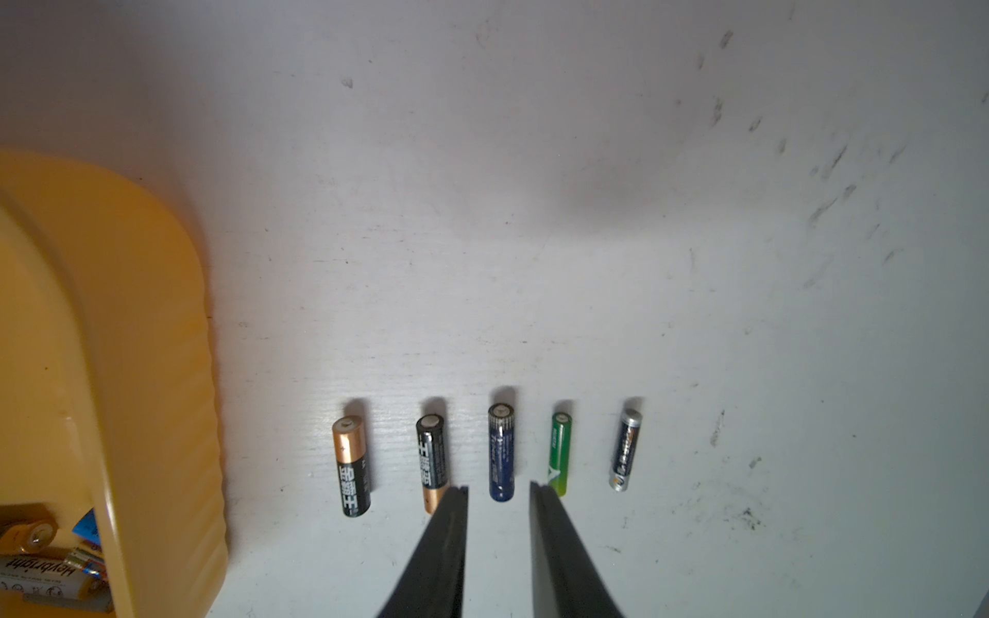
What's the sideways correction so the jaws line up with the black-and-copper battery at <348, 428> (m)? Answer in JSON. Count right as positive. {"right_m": -0.071}
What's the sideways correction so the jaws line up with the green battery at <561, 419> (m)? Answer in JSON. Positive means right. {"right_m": 0.033}
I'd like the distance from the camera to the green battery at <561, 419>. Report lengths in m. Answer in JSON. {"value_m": 0.174}
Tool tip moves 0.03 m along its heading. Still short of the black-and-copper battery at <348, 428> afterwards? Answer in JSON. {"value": true}
